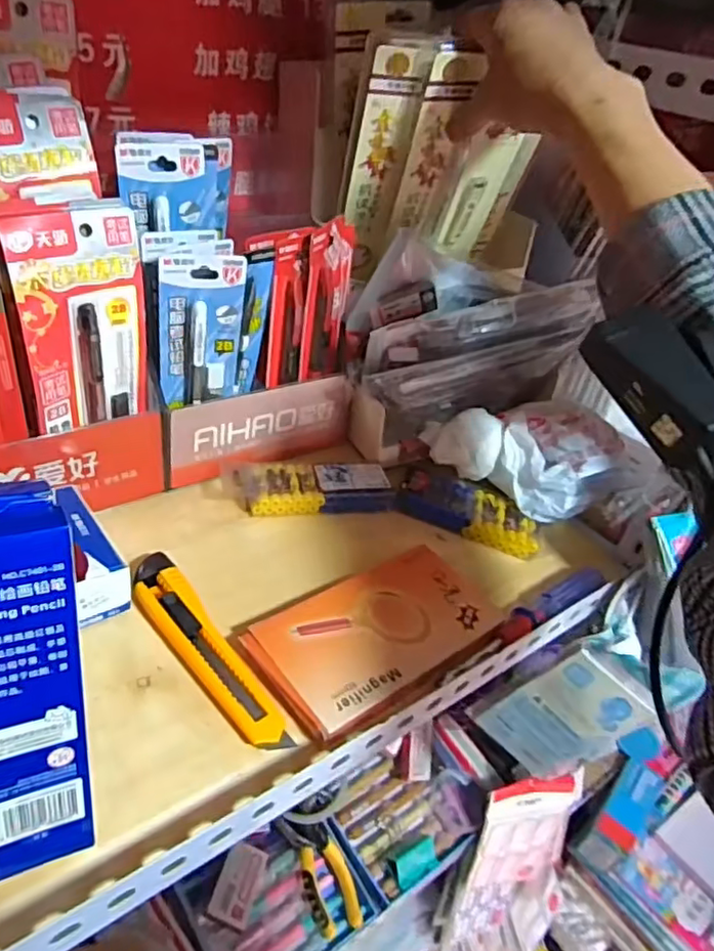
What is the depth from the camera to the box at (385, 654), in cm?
42.0
